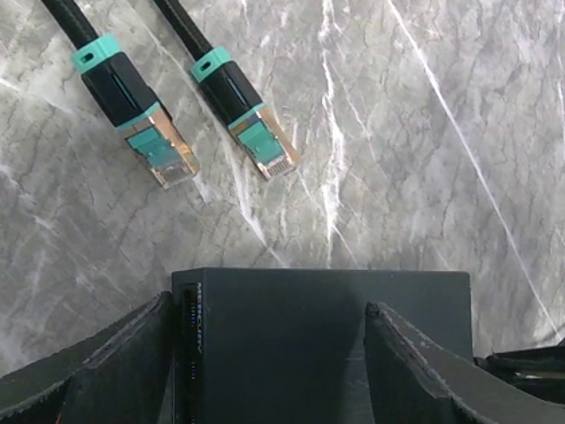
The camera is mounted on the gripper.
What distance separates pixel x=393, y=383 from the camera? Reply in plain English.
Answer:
The camera is 108mm from pixel x=393, y=383.
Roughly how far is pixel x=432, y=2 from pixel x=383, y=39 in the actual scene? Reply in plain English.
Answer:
My estimate is 37mm.
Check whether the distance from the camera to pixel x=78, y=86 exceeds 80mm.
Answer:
yes
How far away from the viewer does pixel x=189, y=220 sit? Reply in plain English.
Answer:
I'd say 161mm.
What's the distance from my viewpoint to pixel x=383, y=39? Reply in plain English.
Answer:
About 212mm.
